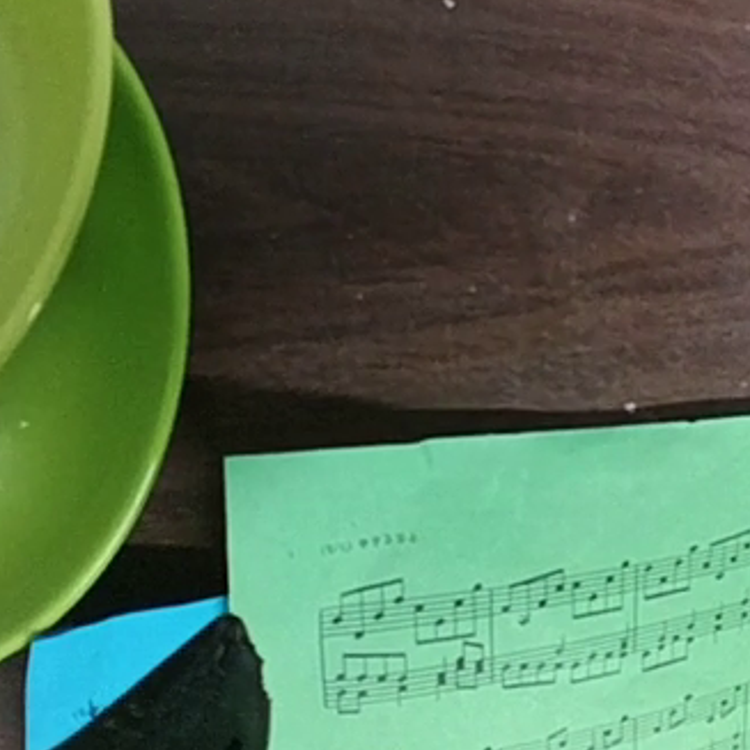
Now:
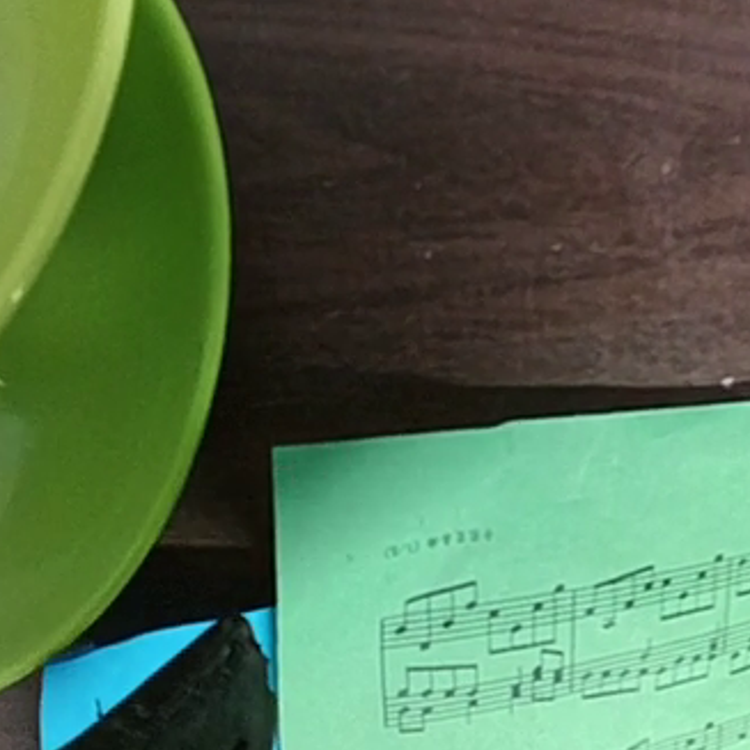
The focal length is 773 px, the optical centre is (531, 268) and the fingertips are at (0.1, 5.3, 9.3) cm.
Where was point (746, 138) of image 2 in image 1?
[649, 189]
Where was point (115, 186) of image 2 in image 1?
[91, 238]
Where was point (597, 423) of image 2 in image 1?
[508, 441]
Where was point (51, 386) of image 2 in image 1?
[33, 408]
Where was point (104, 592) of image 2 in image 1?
[80, 584]
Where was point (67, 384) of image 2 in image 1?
[47, 406]
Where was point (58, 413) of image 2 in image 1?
[38, 432]
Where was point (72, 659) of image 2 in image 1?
[52, 639]
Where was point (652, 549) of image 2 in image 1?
[562, 554]
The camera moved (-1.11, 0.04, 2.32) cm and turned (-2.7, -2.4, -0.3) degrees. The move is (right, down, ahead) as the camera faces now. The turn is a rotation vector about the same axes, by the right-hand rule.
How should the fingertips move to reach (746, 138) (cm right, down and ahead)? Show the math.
Same point in image 1: (649, 189)
Lens distortion: too large to triangulate
Depth ≈ 17.4 cm
Right of the camera ≈ 5.0 cm
Down from the camera ≈ -3.0 cm
Offset = (right, down, depth) - fingertips = (5.0, -3.0, 17.4) - (0.1, 5.3, 9.3) = (4.9, -8.3, 8.1) cm
Between the fingers? no
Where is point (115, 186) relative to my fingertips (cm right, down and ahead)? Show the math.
Same point in image 1: (91, 238)
Lens distortion: too large to triangulate
Depth ≈ 11.1 cm
Right of the camera ≈ -6.6 cm
Down from the camera ≈ -1.3 cm
Offset = (right, down, depth) - fingertips = (-6.6, -1.3, 11.1) - (0.1, 5.3, 9.3) = (-6.7, -6.6, 1.8) cm
Between the fingers? no
